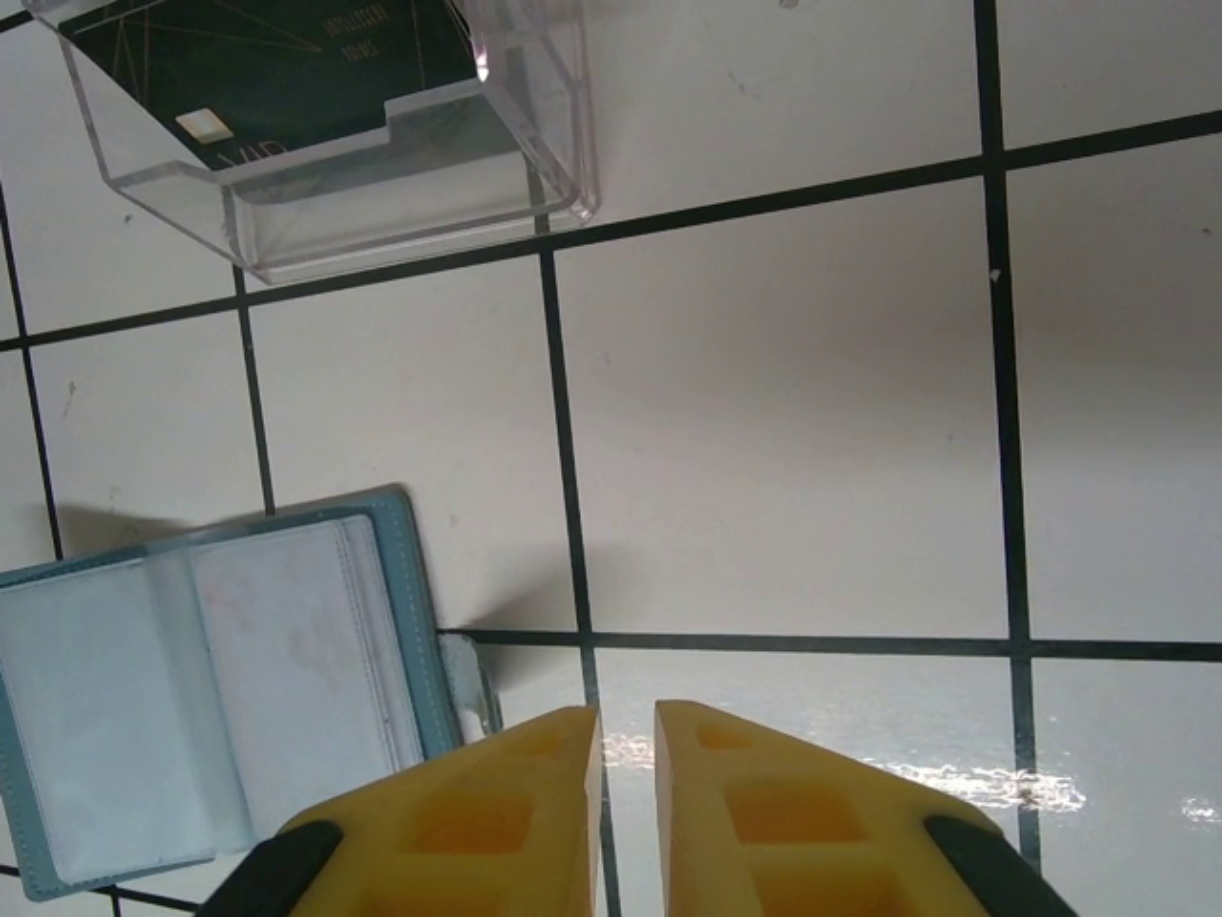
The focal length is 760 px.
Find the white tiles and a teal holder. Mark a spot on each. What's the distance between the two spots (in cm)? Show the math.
White tiles: at (802, 423), depth ≈ 16.9 cm
Teal holder: at (210, 679), depth ≈ 22.8 cm
Gap across the image ≈ 18.1 cm
Depth gap = 22.8 − 16.9 = 5.9 cm
Distance = √(gap across the image² + depth gap²) = √(18.1² + 5.9²) = 19.0 cm
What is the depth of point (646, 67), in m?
0.172
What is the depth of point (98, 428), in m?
0.249
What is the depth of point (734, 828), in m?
0.063
